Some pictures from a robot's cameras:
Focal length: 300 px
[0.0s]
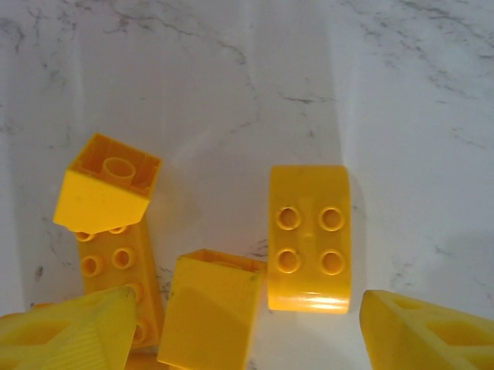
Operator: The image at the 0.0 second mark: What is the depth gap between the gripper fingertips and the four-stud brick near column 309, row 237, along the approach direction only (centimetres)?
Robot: around 2.8 cm
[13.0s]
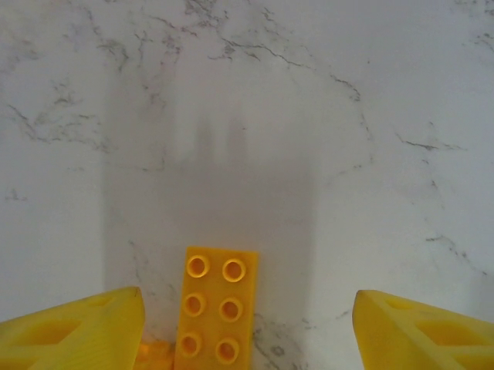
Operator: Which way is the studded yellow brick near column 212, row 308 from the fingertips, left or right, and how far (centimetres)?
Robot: 1.5 cm to the left
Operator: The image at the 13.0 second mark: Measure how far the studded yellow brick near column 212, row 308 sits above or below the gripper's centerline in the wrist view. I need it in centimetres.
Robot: 2.7 cm down
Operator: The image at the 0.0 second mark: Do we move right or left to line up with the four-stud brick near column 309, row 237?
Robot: right
